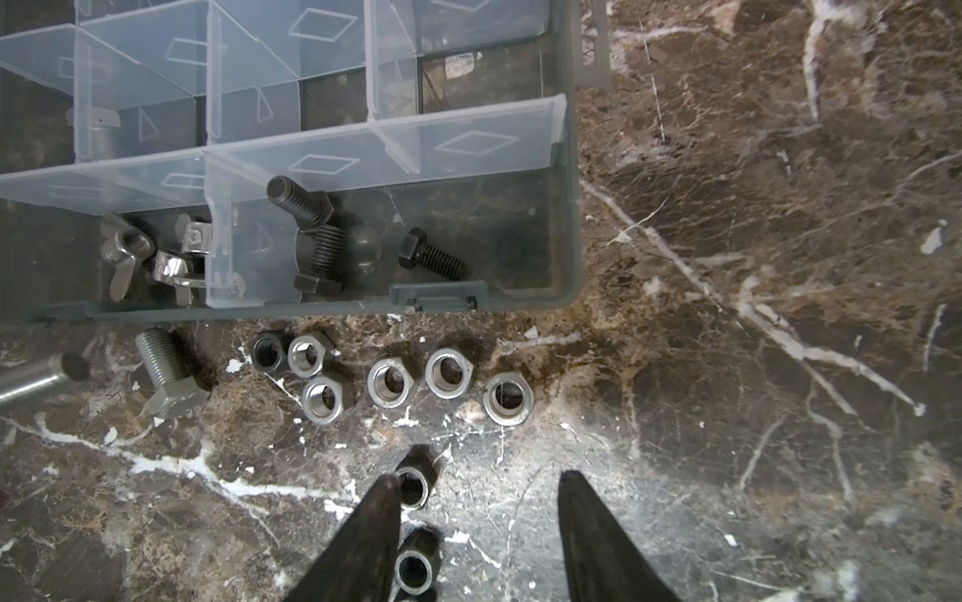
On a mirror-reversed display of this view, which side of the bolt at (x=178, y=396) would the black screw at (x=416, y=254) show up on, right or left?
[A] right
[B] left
[B]
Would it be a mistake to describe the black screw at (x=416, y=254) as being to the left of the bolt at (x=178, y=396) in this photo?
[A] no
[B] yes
[B]
